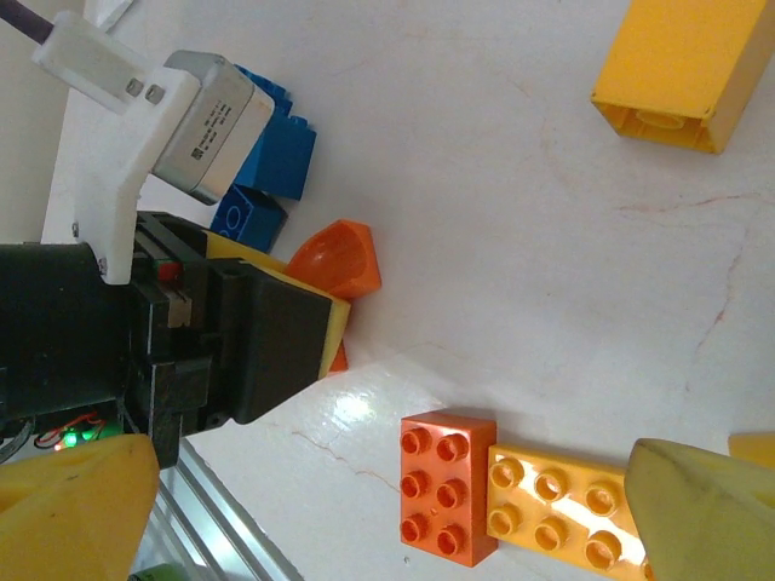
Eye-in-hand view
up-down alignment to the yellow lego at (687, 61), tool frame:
up by 2.8 inches
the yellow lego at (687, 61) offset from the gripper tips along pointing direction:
2.6 inches
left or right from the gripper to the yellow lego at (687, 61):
right
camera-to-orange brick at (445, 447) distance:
6.8 inches
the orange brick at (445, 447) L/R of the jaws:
right
